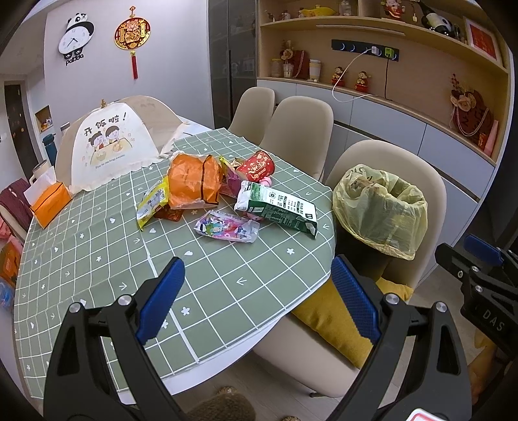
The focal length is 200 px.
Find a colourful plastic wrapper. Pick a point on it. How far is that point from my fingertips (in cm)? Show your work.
Where the fingertips would meet: at (256, 258), depth ~ 13.1 cm
Colourful plastic wrapper: at (226, 228), depth ~ 36.9 cm
Ahead = object depth - fingertip depth = 36.9 - 13.1 = 23.8 cm
Right of the fingertips ~ -5.7 cm
Down from the fingertips ~ 0.6 cm
Straight-line distance = sqrt(ahead**2 + right**2 + down**2) = sqrt(23.8**2 + (-5.7)**2 + 0.6**2) = 24.5 cm
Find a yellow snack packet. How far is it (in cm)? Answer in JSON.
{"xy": [152, 204], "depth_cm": 36.6}
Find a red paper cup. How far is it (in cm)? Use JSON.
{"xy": [257, 165], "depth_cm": 45.9}
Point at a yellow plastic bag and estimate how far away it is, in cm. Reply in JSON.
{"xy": [382, 210], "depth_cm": 34.1}
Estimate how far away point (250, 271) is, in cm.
30.7
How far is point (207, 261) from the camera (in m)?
0.320
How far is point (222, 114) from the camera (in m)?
1.980
